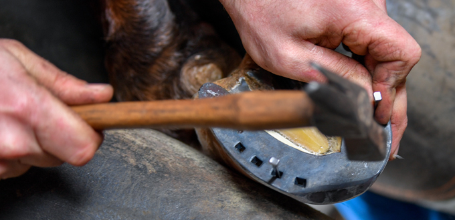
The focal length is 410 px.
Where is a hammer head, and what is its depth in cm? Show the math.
Pixel: (348, 116)
Endpoints: (312, 63), (381, 160)
Apparent size = sqrt((381 - 312)^2 + (160 - 63)^2) = 119 px
True size ≈ 9.2 cm
Distance = focal length * true size / apparent size = 410 * 9.2 / 119 = 31.7 cm
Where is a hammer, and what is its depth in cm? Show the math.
Pixel: (259, 114)
Endpoints: (74, 109), (382, 128)
Apparent size = sqrt((382 - 74)^2 + (128 - 109)^2) = 309 px
True size ≈ 24.6 cm
Distance = focal length * true size / apparent size = 410 * 24.6 / 309 = 32.6 cm
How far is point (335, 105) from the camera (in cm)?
30.3
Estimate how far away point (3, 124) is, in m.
0.371
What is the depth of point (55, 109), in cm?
37.5
